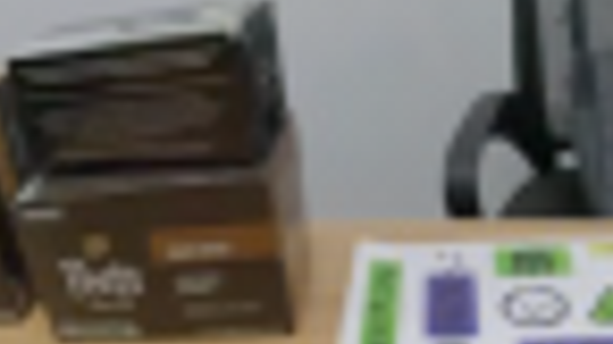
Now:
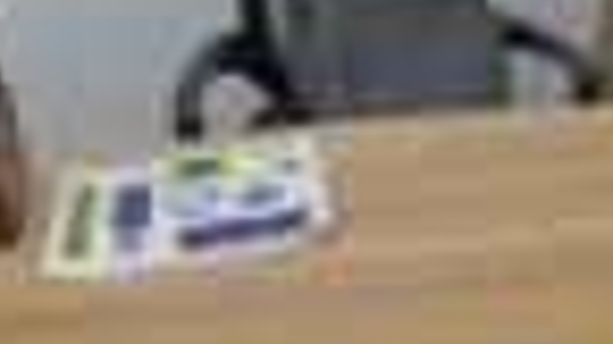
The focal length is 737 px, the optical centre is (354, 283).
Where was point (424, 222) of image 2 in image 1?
out of view
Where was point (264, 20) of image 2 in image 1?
[539, 83]
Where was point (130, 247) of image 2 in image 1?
out of view
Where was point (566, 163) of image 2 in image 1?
out of view
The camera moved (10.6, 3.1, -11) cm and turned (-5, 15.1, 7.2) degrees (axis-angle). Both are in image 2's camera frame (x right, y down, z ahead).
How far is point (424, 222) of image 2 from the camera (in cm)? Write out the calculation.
Same point in image 1: out of view, so can't triangulate
Depth ≈ 49.6 cm
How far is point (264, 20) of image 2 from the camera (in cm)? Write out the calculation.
Same point in image 1: (539, 83)
Lens distortion: too large to triangulate
Depth ≈ 120.8 cm
